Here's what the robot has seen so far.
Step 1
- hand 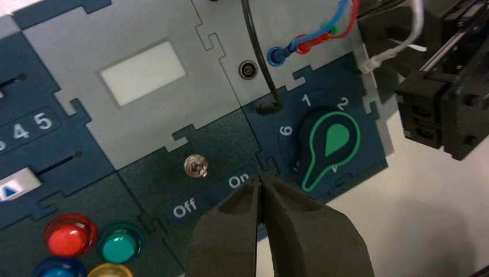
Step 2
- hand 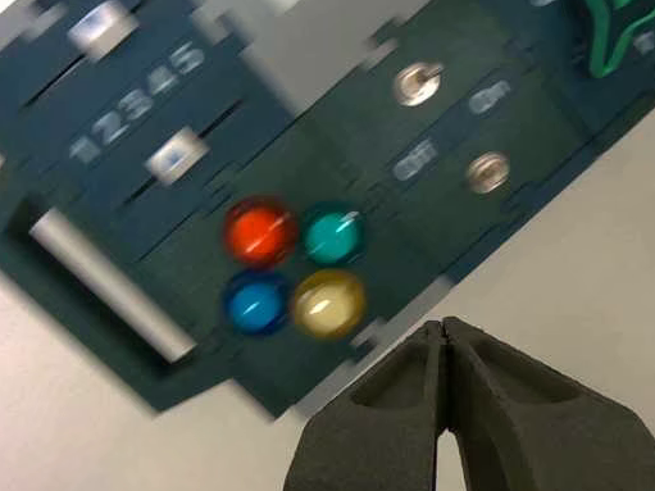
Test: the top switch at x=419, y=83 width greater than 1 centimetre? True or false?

True.

